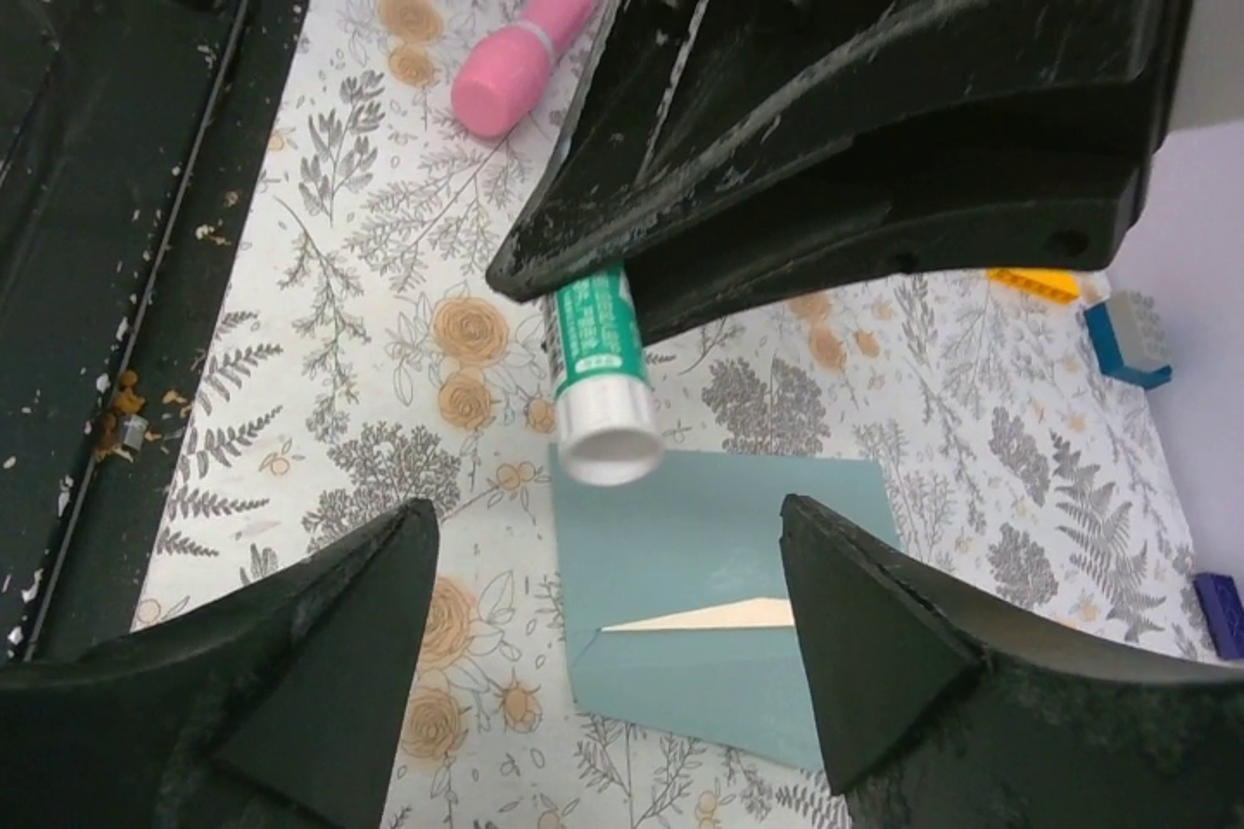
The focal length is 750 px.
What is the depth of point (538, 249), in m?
0.153
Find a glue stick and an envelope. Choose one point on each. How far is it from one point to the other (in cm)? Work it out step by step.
Glue stick: at (610, 444), depth ≈ 13.6 cm
Envelope: at (676, 608), depth ≈ 37.0 cm
Gap across the image ≈ 9.4 cm
Depth gap = 37.0 - 13.6 = 23.4 cm
Distance = sqrt(gap across the image^2 + depth gap^2) = sqrt(9.4^2 + 23.4^2) = 25.2 cm
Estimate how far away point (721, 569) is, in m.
0.391
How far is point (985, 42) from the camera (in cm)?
11.9
